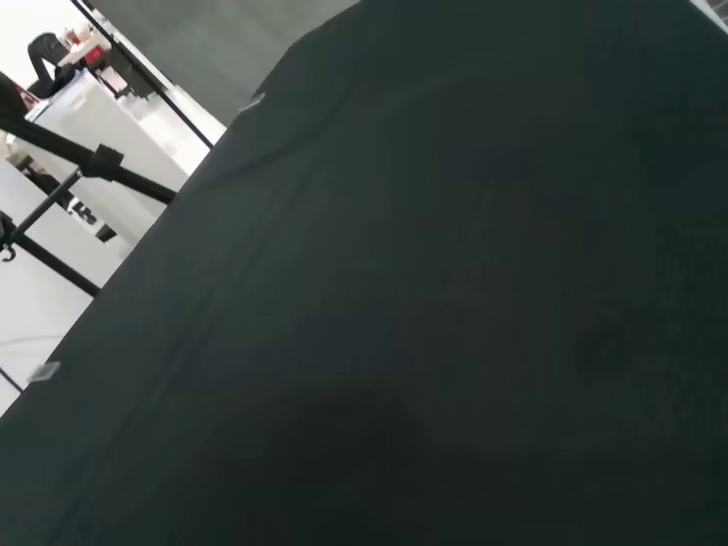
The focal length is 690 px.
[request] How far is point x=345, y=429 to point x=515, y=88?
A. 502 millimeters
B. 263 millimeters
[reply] B
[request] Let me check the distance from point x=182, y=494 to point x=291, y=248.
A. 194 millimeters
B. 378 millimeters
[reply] A
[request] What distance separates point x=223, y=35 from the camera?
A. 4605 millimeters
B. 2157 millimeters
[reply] B
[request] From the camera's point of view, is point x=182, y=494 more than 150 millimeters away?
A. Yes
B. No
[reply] A
